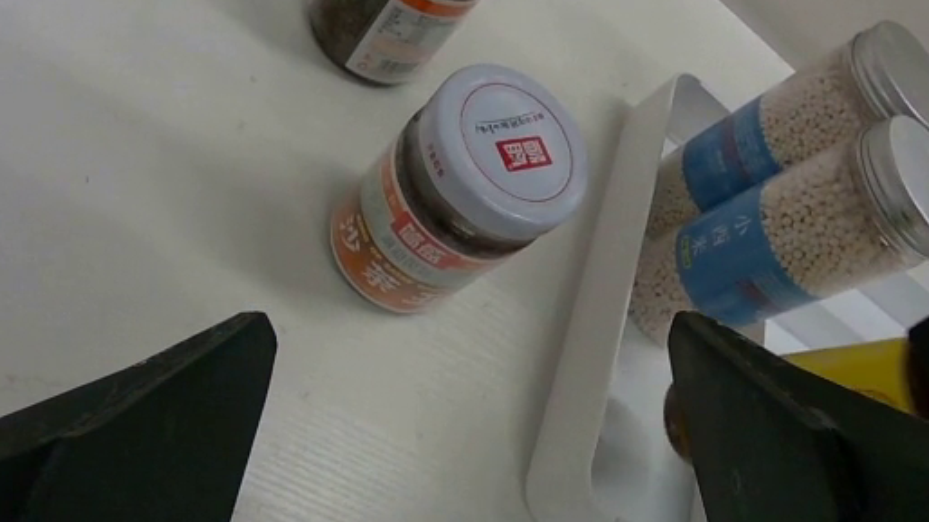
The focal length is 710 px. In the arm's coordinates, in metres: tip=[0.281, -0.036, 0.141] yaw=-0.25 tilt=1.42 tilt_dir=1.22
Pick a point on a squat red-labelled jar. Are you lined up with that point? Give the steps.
Squat red-labelled jar: pixel (487, 168)
Spot straight below the gripper: (265, 448)
Error right in the picture ~ 0.027 m
Error up in the picture ~ 0.072 m
Picture right, in the arm's axes = (cos(yaw), sin(yaw)) = (cos(-0.25), sin(-0.25)) = (0.969, -0.247)
Picture up, in the arm's axes = (-sin(yaw), cos(yaw)) = (0.247, 0.969)
Move = error right * picture right + error up * picture up = 0.027 * (0.969, -0.247) + 0.072 * (0.247, 0.969) = (0.044, 0.063) m
New position = tip + move = (0.281, -0.036) + (0.044, 0.063) = (0.325, 0.027) m
Distance to move = sqrt(0.044**2 + 0.063**2) = 0.077 m
Lined up (within 0.02 m)? 0.077 >= 0.02, so no
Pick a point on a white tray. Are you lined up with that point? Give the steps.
White tray: pixel (638, 506)
Spot straight below the gripper: (265, 448)
Error right in the picture ~ 0.173 m
Error up in the picture ~ -0.004 m
Picture right, in the arm's axes = (cos(yaw), sin(yaw)) = (cos(-0.25), sin(-0.25)) = (0.969, -0.247)
Picture up, in the arm's axes = (-sin(yaw), cos(yaw)) = (0.247, 0.969)
Move = error right * picture right + error up * picture up = 0.173 * (0.969, -0.247) + (-0.004) * (0.247, 0.969) = (0.167, -0.047) m
New position = tip + move = (0.281, -0.036) + (0.167, -0.047) = (0.448, -0.083) m
Distance to move = sqrt(0.167**2 + (-0.047)**2) = 0.173 m
Lined up (within 0.02 m)? 0.173 >= 0.02, so no
